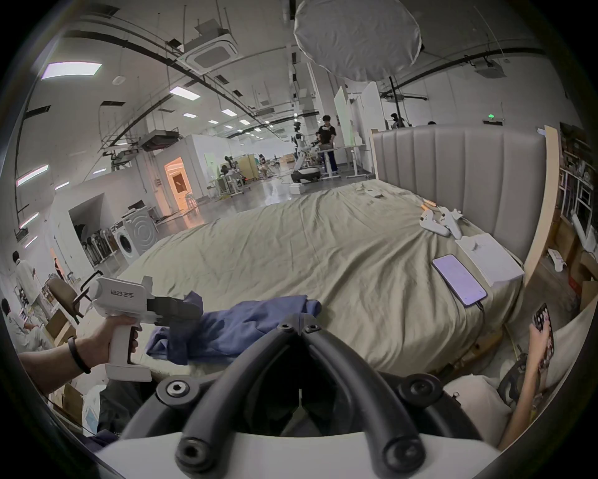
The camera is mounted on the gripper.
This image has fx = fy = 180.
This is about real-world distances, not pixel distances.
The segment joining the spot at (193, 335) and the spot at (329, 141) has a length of 4.71 m.
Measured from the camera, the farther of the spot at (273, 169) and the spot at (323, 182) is the spot at (273, 169).
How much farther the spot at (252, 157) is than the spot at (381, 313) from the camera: 6.34 m.
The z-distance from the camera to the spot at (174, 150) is 5.66 m.
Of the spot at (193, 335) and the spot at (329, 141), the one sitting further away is the spot at (329, 141).
